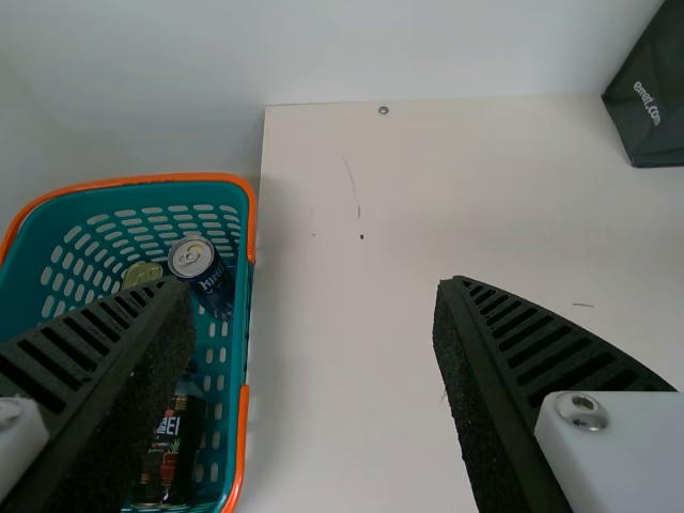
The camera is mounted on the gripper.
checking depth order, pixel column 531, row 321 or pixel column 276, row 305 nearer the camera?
Pretty sure it's pixel column 531, row 321.
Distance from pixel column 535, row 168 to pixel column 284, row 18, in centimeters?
roughly 36.7 cm
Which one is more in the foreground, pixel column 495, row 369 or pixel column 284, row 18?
Pixel column 495, row 369, I think.
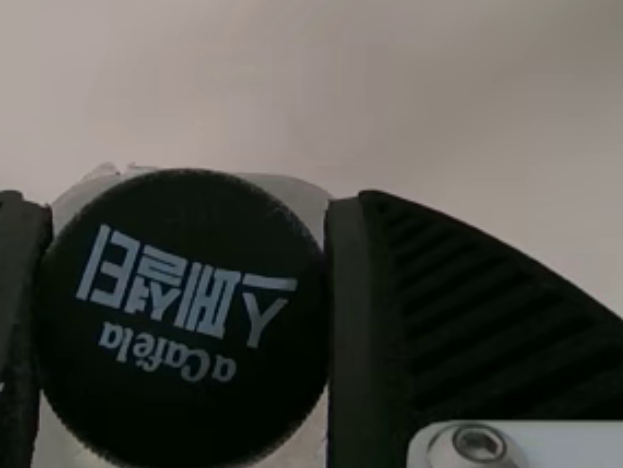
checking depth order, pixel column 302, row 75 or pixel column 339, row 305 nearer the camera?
Pretty sure it's pixel column 339, row 305.
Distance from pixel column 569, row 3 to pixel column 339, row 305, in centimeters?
roughly 37.0 cm
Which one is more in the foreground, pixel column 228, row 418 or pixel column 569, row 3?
Pixel column 228, row 418, I think.
